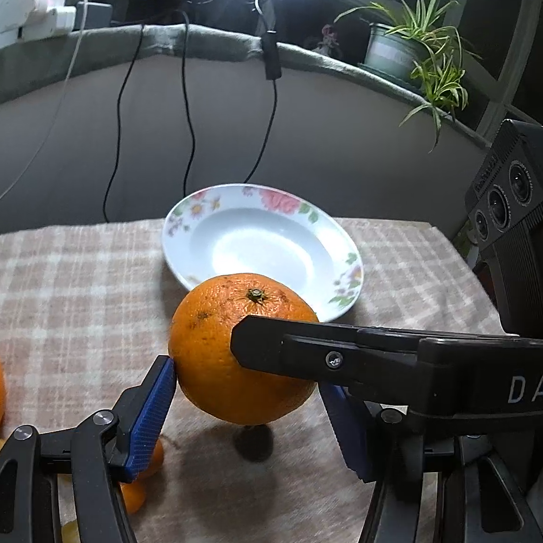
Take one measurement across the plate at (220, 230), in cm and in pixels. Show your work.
Physical size ≈ 17.7 cm
Edge pixels: (164, 222), (363, 270)
Apparent size = √((363 - 164)² + (270 - 222)²) = 205 px
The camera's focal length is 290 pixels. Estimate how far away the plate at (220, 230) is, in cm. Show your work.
Distance from the camera = focal length · physical size / apparent size = 290 · 17.7 / 205 = 25.0 cm
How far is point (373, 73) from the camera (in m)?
0.383
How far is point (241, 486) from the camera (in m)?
0.142
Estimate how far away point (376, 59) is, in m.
0.379
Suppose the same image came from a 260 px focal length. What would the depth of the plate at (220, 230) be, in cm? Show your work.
Distance from the camera = focal length · physical size / apparent size = 260 · 17.7 / 205 = 22.4 cm
